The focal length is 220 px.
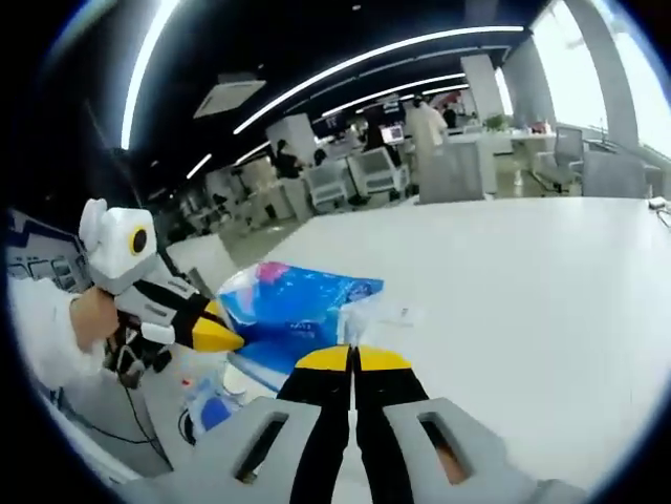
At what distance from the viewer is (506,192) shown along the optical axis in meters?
2.549

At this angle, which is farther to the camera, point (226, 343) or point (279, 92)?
point (279, 92)

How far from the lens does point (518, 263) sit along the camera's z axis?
412 mm

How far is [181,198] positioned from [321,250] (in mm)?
5145

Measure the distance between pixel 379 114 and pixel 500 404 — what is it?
135.53 inches

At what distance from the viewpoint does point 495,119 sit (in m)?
2.320

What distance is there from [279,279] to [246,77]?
3.602m

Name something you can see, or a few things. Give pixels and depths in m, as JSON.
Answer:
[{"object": "pack", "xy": [288, 310], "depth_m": 0.157}]

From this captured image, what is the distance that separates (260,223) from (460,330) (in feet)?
15.538

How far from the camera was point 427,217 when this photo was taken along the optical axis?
0.776 metres

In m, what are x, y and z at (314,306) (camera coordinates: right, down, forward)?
(-0.024, 0.044, 0.156)

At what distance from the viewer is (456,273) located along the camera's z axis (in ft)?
1.556

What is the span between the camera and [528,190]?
7.676ft

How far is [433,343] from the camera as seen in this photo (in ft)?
1.121

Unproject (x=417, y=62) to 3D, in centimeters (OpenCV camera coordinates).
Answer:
(162.1, -424.1, 363.7)

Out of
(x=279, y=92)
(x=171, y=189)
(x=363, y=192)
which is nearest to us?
(x=363, y=192)

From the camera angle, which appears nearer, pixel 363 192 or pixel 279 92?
pixel 363 192

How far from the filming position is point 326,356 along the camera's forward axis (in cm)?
9.3
